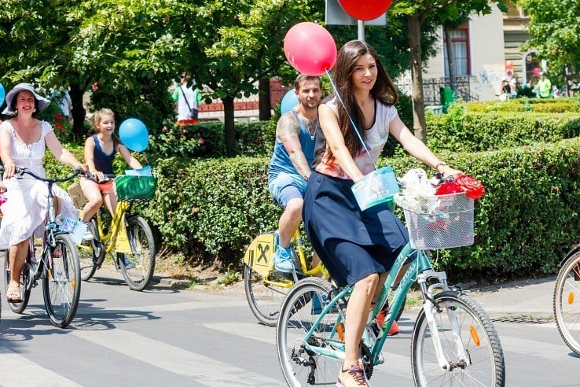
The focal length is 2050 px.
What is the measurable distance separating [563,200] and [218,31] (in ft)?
15.9

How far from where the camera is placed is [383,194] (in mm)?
9619

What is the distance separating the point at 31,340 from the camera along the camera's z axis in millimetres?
15331

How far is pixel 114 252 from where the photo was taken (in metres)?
21.3

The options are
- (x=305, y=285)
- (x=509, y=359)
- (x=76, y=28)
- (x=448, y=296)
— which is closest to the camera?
(x=448, y=296)

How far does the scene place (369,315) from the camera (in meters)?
10.4

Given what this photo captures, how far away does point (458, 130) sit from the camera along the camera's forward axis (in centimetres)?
3843

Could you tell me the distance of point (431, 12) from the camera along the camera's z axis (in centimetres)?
2582

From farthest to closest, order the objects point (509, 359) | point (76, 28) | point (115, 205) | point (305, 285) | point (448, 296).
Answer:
point (76, 28)
point (115, 205)
point (509, 359)
point (305, 285)
point (448, 296)

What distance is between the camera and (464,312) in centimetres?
943

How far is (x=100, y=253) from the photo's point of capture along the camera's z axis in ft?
69.9

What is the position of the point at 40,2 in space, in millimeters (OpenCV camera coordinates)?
(-3353, -2561, 27608)

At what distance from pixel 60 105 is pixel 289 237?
21052mm

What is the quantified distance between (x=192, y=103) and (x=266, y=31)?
19779 mm

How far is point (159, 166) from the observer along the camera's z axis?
74.4 feet

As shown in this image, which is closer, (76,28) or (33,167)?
(33,167)

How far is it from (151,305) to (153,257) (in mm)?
1660

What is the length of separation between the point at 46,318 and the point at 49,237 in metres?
1.14

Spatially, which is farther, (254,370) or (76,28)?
(76,28)

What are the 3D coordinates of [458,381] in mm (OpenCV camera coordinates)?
(795, 888, 9690)

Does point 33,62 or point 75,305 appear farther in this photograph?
point 33,62

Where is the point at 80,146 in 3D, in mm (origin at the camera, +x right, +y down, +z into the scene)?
(-3101, -692, 30403)

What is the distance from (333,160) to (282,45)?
13136mm
